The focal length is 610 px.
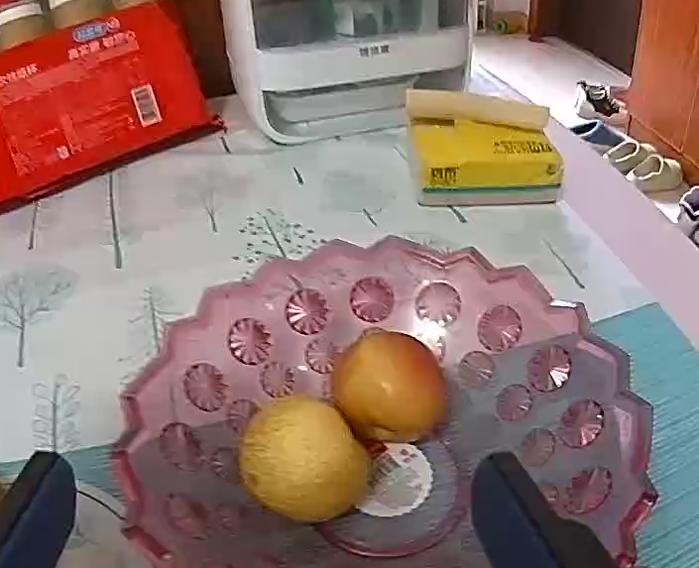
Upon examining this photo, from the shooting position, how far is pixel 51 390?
1.276ft

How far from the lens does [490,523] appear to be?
107mm

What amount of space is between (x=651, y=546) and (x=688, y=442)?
0.281 feet

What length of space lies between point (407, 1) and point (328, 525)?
50.6cm

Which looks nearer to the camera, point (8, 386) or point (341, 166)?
point (8, 386)

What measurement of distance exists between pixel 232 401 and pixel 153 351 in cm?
10.5

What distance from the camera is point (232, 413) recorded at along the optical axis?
0.344 metres

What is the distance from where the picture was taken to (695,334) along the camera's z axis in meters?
0.424

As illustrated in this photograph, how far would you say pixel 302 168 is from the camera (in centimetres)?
60.3

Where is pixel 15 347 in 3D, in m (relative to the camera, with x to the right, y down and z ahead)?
(-0.260, 0.050, 0.421)

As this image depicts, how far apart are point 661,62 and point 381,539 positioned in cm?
218.3

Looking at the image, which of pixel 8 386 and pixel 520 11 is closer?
pixel 8 386

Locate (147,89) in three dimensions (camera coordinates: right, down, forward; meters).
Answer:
(-0.210, -0.208, 0.594)

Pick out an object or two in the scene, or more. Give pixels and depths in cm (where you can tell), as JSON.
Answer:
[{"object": "yellow pear", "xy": [299, 456], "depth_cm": 27.4}, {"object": "pink glass bowl", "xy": [299, 306]}, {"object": "apple", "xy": [391, 387], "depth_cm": 31.7}]

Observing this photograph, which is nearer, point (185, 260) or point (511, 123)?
point (185, 260)

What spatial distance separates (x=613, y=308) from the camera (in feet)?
1.462

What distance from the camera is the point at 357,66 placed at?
58.1 cm

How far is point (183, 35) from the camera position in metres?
0.616
